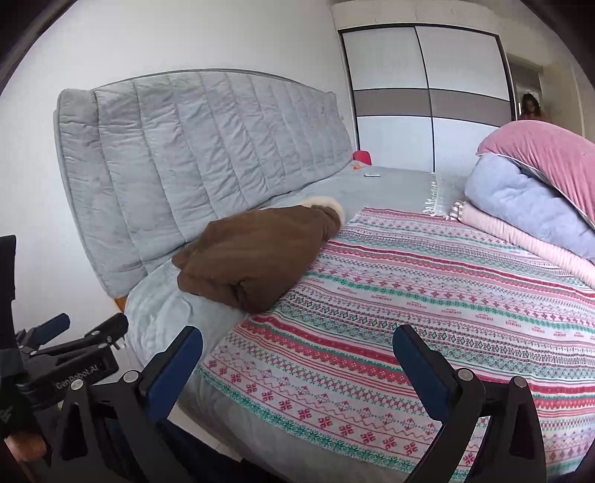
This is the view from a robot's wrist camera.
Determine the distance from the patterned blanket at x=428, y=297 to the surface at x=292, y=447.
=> Approximately 34.8 cm.
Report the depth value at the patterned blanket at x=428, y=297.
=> Estimated at 38.6 cm.
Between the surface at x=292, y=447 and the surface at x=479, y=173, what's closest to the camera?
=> The nearer one is the surface at x=292, y=447.
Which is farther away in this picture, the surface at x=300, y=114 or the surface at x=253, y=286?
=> The farther one is the surface at x=300, y=114.
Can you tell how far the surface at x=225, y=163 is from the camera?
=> 69.4 cm from the camera.
